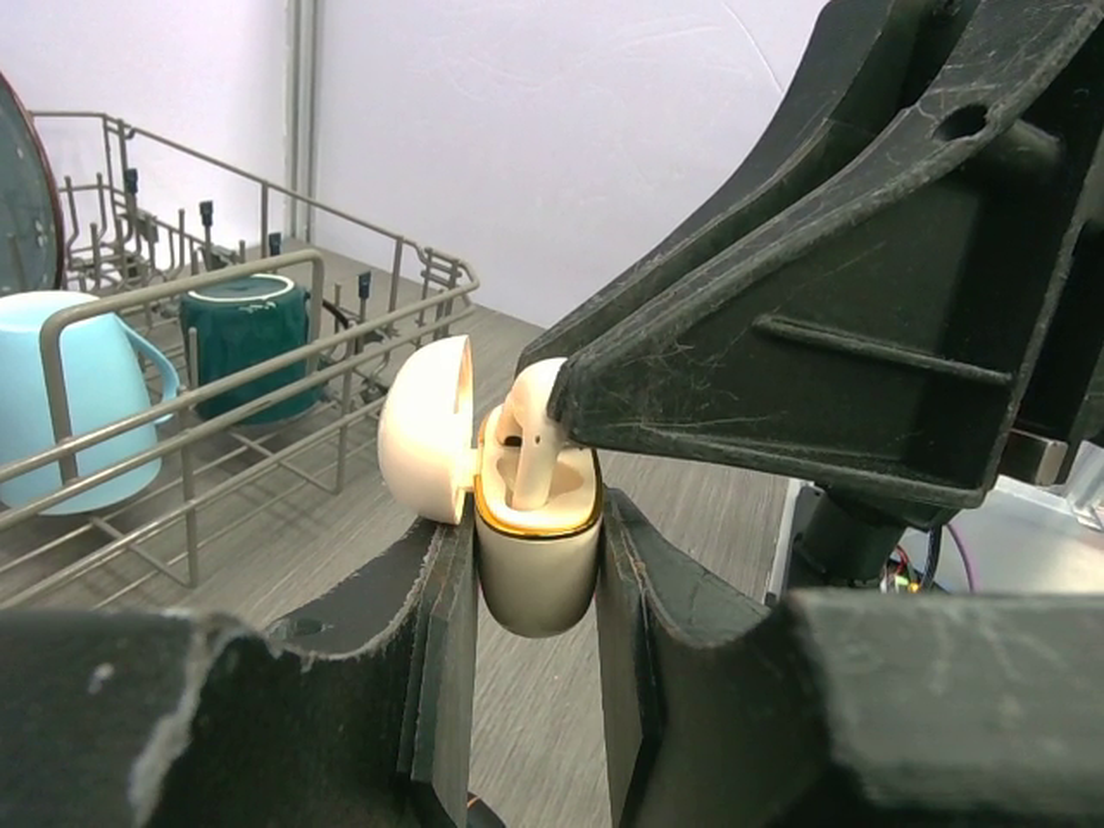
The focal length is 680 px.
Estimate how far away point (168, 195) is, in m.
0.758
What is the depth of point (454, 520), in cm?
11.3
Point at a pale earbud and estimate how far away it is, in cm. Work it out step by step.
Pixel: (523, 418)
Endpoints: (530, 366), (530, 509)
Size in pixels = 509 - 366 = 143 px
Physical size: about 2.4 cm
Distance from the camera = focal length * physical size / size in pixels = 680 * 2.4 / 143 = 11.4 cm
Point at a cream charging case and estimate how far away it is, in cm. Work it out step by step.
Pixel: (539, 556)
Endpoints: (404, 365), (592, 592)
Size in pixels = sqrt((592 - 404)^2 + (592 - 365)^2) = 295 px
Physical size: about 5.2 cm
Distance from the camera = focal length * physical size / size in pixels = 680 * 5.2 / 295 = 12.0 cm
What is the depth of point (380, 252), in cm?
92.0
